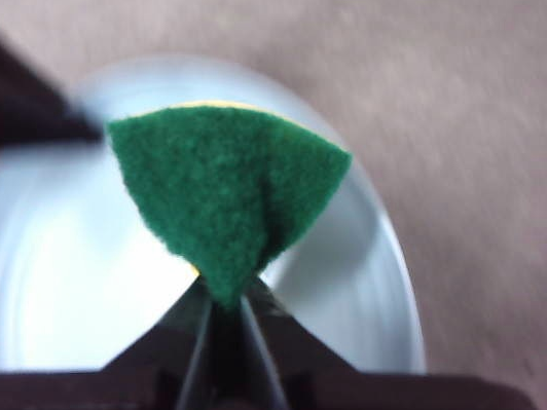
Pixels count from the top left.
Teleop here, how wide is the sponge located at x=228, y=181 so I can set the jaws, in cm? Number only. 4.8
